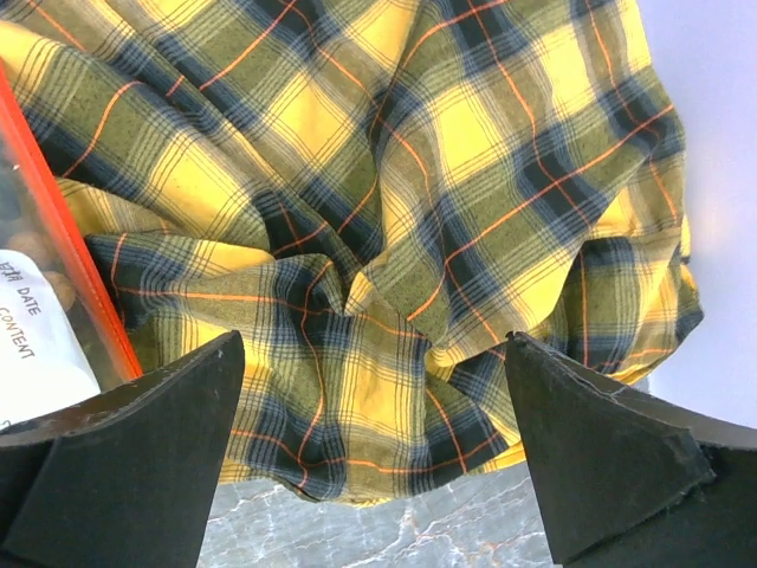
Operator: Distance of the white label from the lens? Tell me briefly.
Robot: Measured from the camera, the white label is 20.1 cm away.
Operator: If the gripper were to line up with the white label, would it shift left or right? Tell me briefly.
Robot: In the photo, the white label is found to the left of the gripper.
